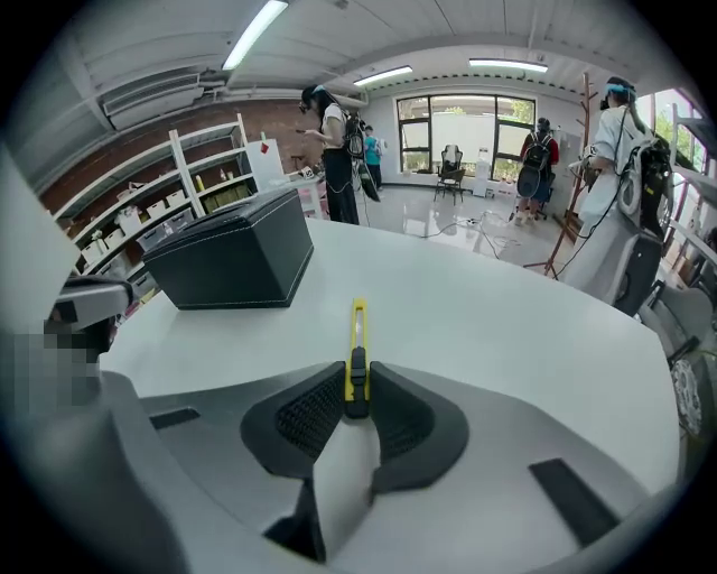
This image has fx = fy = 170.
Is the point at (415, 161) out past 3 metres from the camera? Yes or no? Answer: yes
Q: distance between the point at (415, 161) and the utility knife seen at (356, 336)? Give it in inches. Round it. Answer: 209 inches
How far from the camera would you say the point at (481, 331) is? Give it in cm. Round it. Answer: 12 centimetres
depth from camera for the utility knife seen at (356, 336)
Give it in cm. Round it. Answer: 13 centimetres
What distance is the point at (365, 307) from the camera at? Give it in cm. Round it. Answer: 15 centimetres
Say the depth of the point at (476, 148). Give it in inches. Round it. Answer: 114 inches
